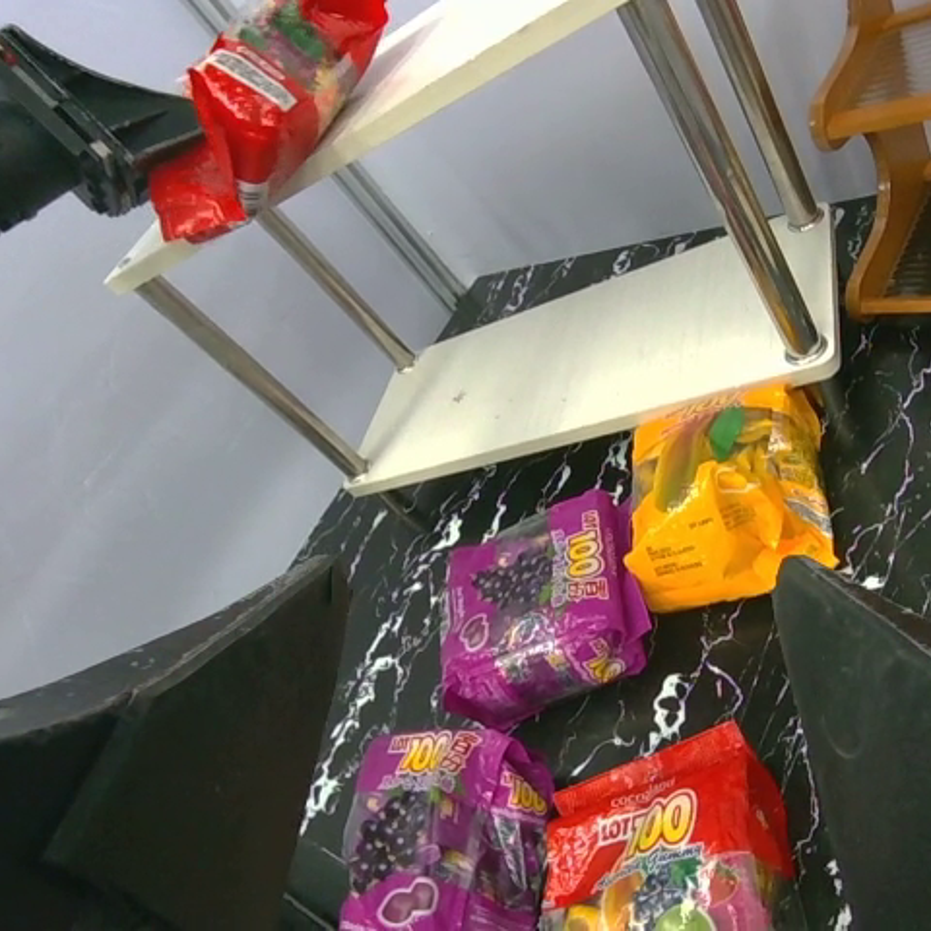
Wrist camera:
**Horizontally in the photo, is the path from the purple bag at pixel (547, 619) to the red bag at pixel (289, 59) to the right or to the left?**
left

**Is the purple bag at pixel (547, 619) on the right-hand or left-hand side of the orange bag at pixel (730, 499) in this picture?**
left

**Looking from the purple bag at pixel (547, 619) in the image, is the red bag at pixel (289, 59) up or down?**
up

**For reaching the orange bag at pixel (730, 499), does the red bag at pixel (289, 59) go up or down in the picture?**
down

